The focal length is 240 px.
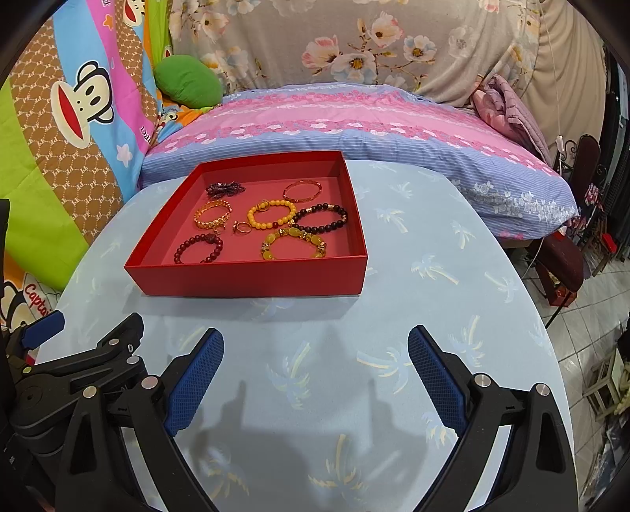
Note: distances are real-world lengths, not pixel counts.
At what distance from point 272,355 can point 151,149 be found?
0.67m

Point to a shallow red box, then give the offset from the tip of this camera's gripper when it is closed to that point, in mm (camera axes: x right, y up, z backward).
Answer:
[248, 282], offset (-60, 21, -79)

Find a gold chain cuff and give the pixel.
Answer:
[211, 216]

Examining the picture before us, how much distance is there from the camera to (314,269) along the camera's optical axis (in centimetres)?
19.7

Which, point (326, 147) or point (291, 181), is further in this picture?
point (326, 147)

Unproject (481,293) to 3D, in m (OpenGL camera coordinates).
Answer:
(0.178, -0.031, -0.218)

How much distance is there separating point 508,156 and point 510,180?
15.7 cm

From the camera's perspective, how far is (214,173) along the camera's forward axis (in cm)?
36.8

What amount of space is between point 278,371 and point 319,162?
31.2cm

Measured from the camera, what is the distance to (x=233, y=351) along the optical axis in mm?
192

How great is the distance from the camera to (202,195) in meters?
0.37

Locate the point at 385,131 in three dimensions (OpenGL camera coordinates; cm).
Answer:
(16.1, 30.7, -48.7)

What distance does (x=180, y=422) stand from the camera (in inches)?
2.43

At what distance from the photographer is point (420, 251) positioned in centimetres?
26.3

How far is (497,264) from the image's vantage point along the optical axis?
24.5cm

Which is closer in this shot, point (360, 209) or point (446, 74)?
point (360, 209)

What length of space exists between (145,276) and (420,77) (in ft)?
4.42

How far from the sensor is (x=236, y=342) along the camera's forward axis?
0.651ft

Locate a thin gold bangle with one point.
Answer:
(302, 190)

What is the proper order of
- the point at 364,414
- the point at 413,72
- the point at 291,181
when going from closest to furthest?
the point at 364,414 < the point at 291,181 < the point at 413,72

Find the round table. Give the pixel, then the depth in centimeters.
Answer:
(432, 276), 23.8 centimeters

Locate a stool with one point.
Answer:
[602,382]
